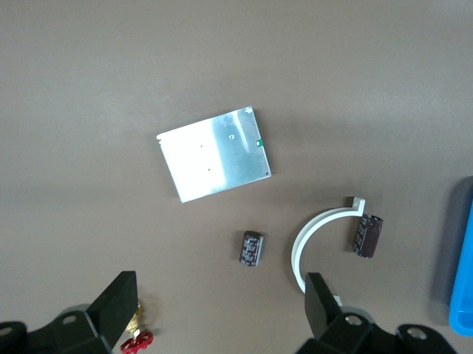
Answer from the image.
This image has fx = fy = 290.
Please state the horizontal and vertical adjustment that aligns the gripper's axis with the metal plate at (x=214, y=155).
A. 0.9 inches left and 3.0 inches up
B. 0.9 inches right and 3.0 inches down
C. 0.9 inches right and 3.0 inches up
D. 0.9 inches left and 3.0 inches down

A

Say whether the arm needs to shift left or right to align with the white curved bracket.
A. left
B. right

B

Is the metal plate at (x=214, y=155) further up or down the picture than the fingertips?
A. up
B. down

A

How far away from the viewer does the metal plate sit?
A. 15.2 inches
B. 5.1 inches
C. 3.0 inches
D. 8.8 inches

A

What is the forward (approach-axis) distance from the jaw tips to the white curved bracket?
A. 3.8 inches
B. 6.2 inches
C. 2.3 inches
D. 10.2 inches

D

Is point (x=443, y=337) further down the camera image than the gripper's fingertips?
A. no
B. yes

B

